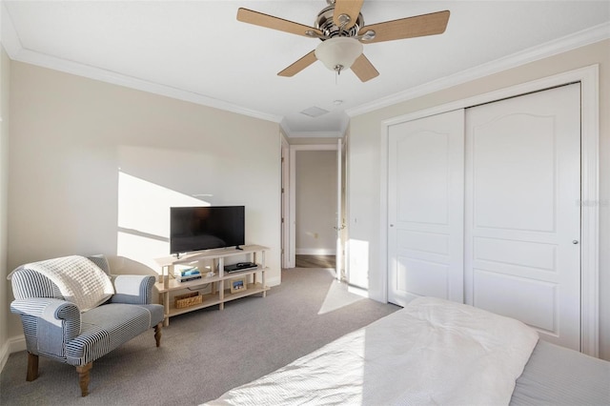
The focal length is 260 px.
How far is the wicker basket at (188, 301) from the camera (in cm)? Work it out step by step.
Edge pixels: (174, 303), (202, 297)
Real span ≈ 32.6 cm
Span in pixels = sqrt((202 - 174)^2 + (303 - 297)^2) = 29 px
Distance = focal length * real span / span in pixels = 260 * 32.6 / 29 = 292.3 cm
